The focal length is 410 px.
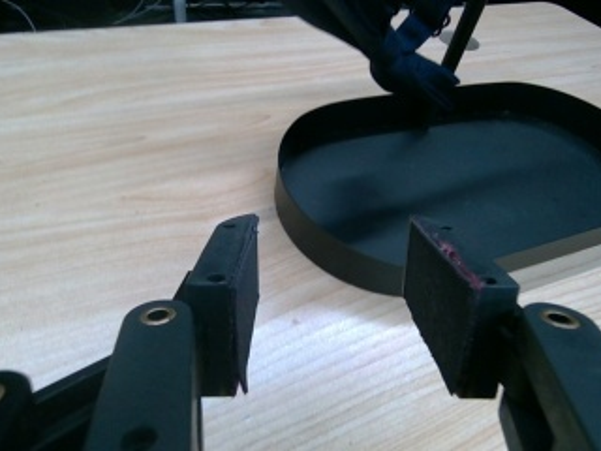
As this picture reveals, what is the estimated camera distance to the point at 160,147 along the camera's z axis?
28.9 centimetres

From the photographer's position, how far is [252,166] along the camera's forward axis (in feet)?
0.946

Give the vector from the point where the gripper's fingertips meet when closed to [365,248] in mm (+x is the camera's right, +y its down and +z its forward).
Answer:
(32, 7, 138)

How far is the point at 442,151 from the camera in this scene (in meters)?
0.327

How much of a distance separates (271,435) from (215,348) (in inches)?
4.85

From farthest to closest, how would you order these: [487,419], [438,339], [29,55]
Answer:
[29,55]
[487,419]
[438,339]

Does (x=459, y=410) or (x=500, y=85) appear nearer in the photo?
(x=459, y=410)

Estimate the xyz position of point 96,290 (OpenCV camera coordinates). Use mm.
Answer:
(-107, 34, 210)

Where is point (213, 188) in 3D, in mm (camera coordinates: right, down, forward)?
(-58, -24, 269)

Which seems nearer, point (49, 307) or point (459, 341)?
point (459, 341)

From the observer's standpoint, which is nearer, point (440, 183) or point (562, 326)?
point (562, 326)

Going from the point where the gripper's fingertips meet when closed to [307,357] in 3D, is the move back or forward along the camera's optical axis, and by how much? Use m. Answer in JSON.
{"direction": "forward", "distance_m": 0.089}

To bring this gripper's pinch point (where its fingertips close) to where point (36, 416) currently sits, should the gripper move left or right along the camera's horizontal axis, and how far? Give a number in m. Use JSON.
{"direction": "left", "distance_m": 0.044}

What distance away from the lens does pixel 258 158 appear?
29.4 cm

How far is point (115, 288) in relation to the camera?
213mm

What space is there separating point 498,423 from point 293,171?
18.9cm

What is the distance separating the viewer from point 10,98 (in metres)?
0.300

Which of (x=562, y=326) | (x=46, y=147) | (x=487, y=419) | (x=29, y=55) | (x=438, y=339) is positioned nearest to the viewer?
(x=562, y=326)

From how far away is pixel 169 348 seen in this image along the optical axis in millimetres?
60

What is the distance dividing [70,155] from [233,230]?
22.9cm

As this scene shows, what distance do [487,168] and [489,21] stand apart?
32.0 centimetres

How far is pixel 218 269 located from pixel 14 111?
11.88 inches

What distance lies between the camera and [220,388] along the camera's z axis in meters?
0.078

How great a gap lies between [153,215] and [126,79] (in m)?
0.155

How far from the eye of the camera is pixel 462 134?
34.6 cm

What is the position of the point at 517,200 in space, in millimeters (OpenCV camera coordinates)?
(159, -19, 301)

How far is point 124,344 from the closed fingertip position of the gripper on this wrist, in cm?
6.4
